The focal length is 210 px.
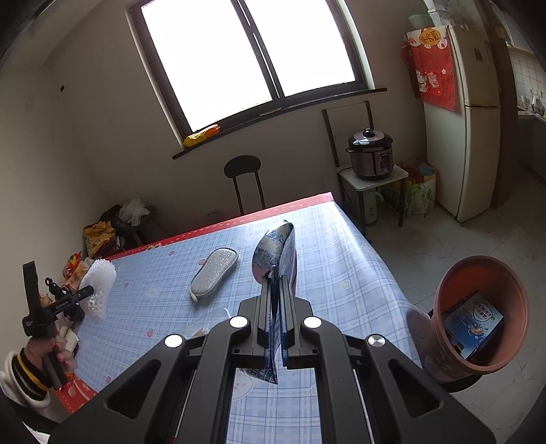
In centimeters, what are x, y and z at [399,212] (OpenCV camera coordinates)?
(90.6, -10.2, 130.5)

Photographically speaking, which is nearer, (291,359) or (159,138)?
(291,359)

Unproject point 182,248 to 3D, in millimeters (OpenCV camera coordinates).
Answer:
(-303, 72, 668)

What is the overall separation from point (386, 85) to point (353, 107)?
0.348 metres

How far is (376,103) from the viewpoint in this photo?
1173 mm

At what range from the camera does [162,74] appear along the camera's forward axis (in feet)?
3.316

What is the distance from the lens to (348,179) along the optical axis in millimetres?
1236

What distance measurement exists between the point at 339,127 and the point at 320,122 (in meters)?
0.143

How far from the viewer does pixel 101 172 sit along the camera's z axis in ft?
4.001

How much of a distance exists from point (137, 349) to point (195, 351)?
0.507 meters

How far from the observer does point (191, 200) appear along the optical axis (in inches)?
57.84

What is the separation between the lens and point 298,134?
1.292 m

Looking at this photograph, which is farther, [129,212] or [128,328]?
[129,212]

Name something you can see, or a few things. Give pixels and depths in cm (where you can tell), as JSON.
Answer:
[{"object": "pouch", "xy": [275, 260], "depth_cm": 11.6}, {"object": "pot", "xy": [478, 307]}]

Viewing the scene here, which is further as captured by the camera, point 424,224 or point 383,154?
point 424,224

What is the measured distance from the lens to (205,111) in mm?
1256

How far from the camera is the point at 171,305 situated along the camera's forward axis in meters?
0.470

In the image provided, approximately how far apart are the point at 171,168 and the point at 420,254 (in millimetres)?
1773
